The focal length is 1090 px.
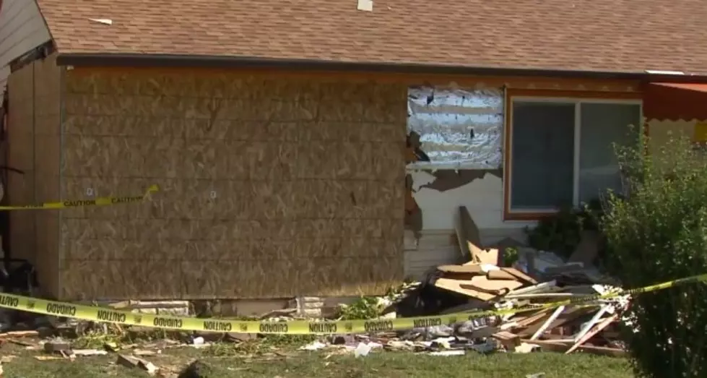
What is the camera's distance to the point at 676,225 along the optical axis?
308 inches

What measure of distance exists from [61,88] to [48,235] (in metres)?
1.69

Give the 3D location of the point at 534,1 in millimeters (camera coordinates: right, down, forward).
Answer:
(2492, -2582, 15102)

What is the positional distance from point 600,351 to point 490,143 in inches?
123

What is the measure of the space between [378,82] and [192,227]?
263 cm

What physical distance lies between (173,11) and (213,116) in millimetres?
1469

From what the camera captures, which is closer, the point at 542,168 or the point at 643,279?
the point at 643,279

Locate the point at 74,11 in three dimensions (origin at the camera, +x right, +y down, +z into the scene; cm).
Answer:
(-300, -190, 1177)

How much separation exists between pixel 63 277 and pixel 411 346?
3663 millimetres

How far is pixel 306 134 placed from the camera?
1210 cm

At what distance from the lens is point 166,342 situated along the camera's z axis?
11266 mm

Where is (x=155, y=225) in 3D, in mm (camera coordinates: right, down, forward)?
(-2101, 383, 11617)

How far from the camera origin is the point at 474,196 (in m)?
12.9

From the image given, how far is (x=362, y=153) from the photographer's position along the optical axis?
12.3 m

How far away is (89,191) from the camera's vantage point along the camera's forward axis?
450 inches

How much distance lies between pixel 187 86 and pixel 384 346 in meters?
3.46

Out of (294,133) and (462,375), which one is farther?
(294,133)

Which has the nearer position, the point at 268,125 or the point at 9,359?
the point at 9,359

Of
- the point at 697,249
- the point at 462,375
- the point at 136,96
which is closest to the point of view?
the point at 697,249

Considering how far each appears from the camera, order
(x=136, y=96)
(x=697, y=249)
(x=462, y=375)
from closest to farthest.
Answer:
(x=697, y=249) → (x=462, y=375) → (x=136, y=96)

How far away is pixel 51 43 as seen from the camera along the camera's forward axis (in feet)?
39.1

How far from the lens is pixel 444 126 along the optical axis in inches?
501

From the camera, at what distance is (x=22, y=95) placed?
13.8 metres
